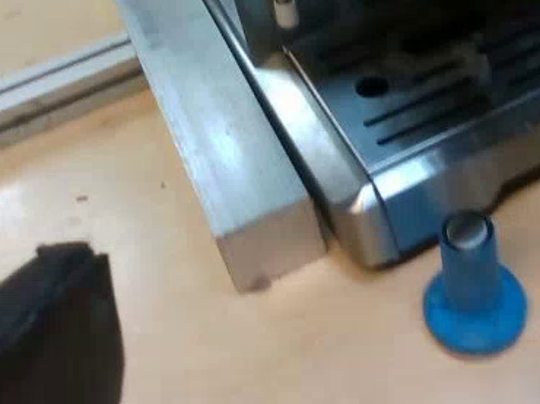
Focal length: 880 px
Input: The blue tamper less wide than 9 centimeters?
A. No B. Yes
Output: B
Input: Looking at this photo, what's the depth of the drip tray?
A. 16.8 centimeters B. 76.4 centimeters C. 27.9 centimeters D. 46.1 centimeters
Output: D
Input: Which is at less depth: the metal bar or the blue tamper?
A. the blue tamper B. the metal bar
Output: A
